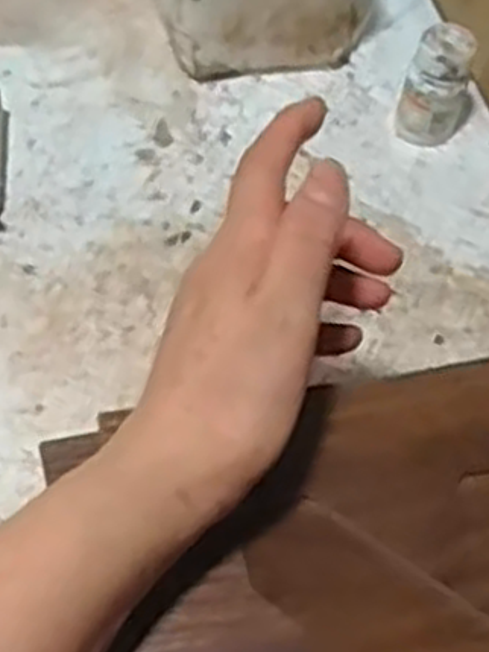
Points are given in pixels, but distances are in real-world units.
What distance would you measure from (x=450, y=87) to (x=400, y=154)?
0.157 ft

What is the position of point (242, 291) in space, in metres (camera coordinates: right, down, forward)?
(-0.001, -0.010, 0.344)

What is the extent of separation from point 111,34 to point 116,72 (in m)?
0.03

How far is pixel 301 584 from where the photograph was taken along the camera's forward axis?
0.36 meters

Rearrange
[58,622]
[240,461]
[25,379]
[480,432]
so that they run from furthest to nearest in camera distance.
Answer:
[25,379]
[480,432]
[240,461]
[58,622]

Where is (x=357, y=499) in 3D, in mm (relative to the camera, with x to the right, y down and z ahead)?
(40, 61, 383)

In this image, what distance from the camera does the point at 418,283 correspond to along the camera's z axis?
1.895 feet

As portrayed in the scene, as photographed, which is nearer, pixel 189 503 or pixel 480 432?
pixel 189 503

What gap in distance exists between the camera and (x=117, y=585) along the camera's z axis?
30.7 cm

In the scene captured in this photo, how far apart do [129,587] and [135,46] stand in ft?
1.38

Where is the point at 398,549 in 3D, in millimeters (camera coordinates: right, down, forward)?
(54, 78, 376)

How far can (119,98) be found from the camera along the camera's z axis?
2.091 feet

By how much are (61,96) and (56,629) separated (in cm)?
40.3

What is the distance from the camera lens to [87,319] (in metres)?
0.55

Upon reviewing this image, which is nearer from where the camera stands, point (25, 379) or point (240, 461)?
point (240, 461)

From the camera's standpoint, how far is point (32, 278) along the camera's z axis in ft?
1.84

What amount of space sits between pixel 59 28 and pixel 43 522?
42.5 centimetres

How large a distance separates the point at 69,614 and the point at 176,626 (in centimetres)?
6.2

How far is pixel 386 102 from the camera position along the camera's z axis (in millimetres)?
652

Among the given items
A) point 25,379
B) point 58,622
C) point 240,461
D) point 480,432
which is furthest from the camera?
point 25,379

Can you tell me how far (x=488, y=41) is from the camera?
63.0cm

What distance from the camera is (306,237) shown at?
13.58 inches
